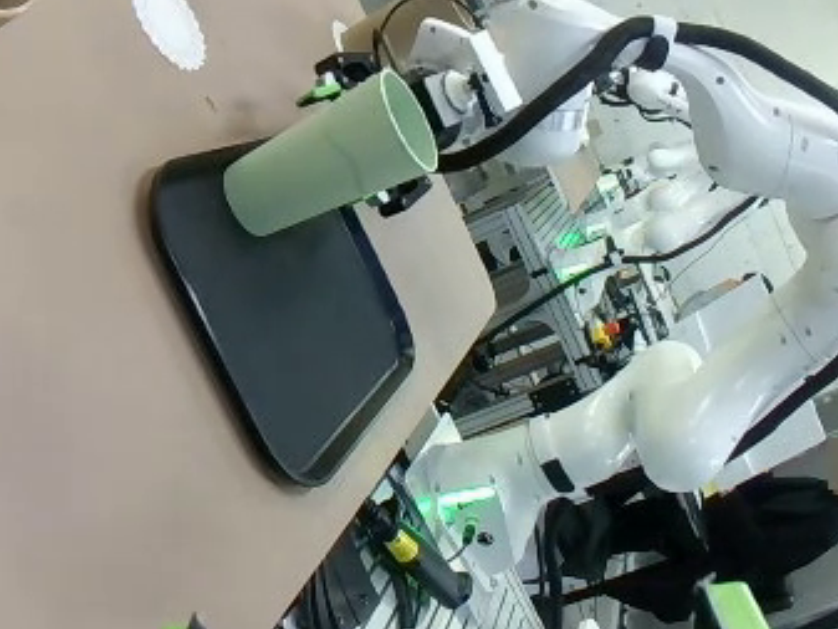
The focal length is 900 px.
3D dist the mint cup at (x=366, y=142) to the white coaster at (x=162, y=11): 0.24 meters
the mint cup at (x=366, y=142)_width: 0.07 meters
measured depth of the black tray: 0.74 meters
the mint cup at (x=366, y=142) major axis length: 0.17 meters
